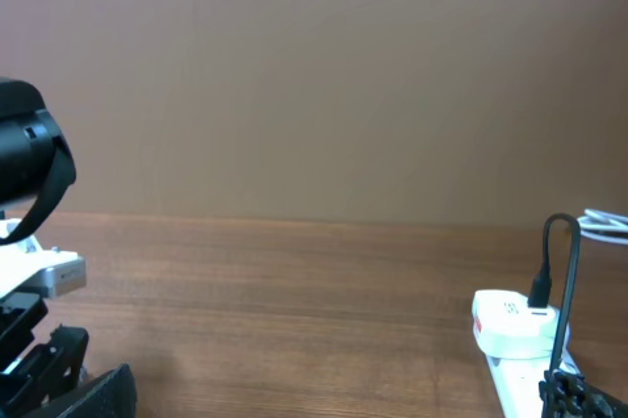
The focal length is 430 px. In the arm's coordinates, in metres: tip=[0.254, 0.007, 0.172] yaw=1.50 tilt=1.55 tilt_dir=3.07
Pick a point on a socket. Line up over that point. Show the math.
Socket: pixel (518, 327)
Going straight down, the gripper lands: below the picture
Error right in the picture: about 0.142 m
Error up in the picture: about 0.203 m
Picture right, in the arm's axes = (cos(yaw), sin(yaw)) = (cos(1.50), sin(1.50)) = (0.071, 0.997)
Picture up, in the arm's axes = (-sin(yaw), cos(yaw)) = (-0.997, 0.071)
Move = error right * picture right + error up * picture up = 0.142 * (0.071, 0.997) + 0.203 * (-0.997, 0.071) = (-0.192, 0.156) m
Goal = tip + move = (0.254, 0.007) + (-0.192, 0.156) = (0.062, 0.163) m
Length of the move = sqrt((-0.192)^2 + 0.156^2) = 0.247 m
Lined up before the move (within 0.02 m)? 0.247 >= 0.02, so no
